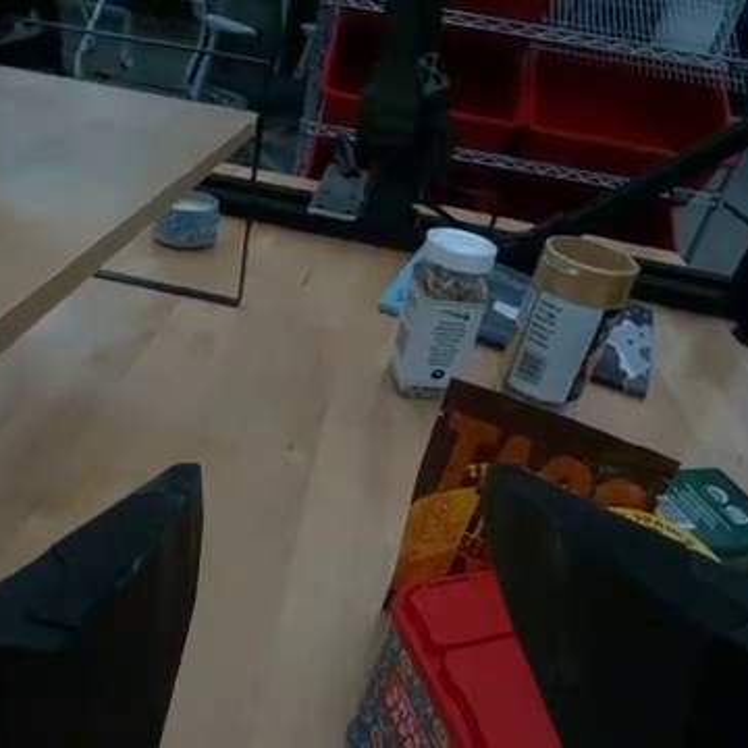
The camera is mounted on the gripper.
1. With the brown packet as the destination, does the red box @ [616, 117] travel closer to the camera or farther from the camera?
closer
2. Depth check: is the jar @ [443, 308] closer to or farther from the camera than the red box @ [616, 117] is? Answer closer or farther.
closer
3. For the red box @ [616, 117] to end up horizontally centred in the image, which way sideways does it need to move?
left
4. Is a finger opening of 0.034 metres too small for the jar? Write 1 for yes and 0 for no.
1
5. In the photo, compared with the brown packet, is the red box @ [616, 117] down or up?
up
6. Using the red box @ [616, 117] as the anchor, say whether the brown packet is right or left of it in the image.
left
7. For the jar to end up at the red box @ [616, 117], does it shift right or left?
right
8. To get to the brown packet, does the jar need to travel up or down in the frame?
down
